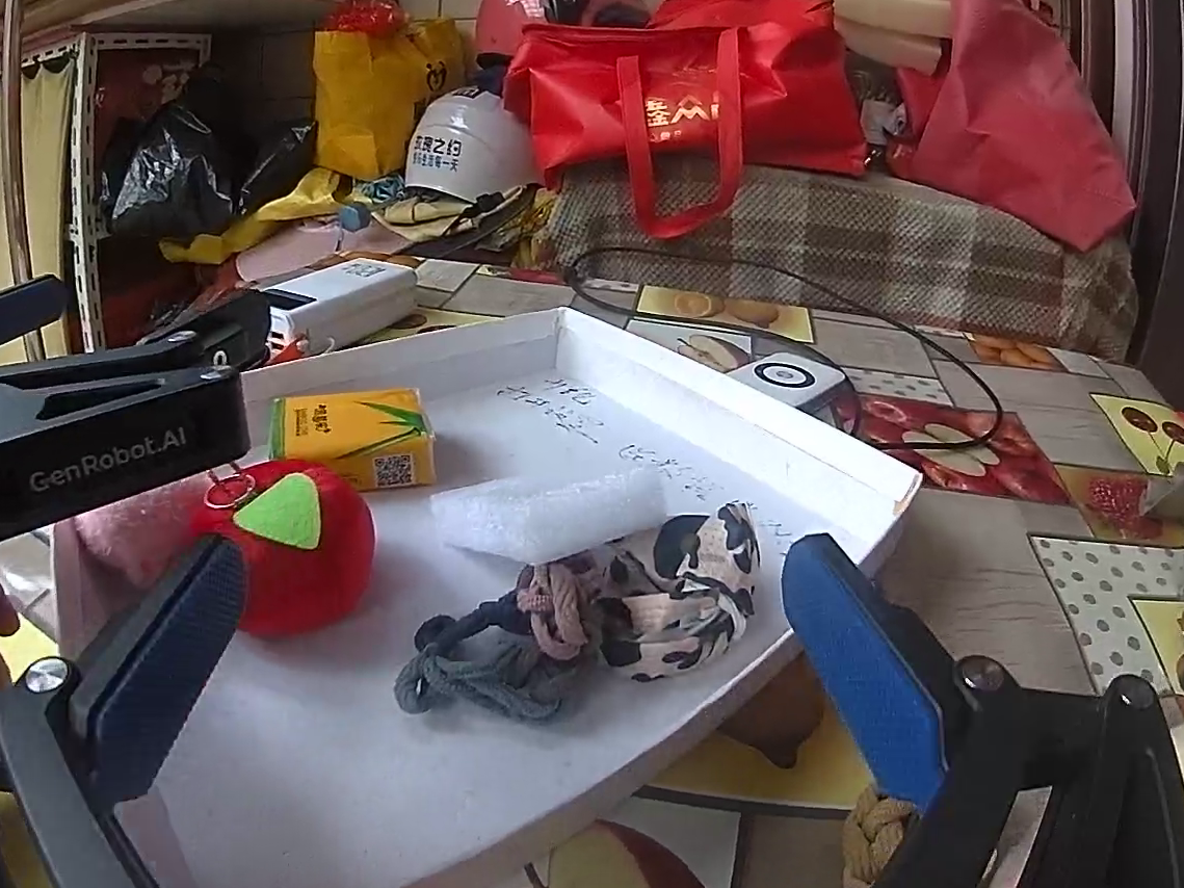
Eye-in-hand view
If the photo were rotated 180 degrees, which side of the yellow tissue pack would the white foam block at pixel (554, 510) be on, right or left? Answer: left
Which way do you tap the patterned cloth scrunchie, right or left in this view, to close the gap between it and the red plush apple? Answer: left
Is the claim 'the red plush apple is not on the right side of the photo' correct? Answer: yes
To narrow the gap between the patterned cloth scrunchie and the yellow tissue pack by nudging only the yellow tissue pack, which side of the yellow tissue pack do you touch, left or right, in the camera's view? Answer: left
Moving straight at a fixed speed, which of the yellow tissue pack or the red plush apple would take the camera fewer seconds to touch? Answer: the red plush apple
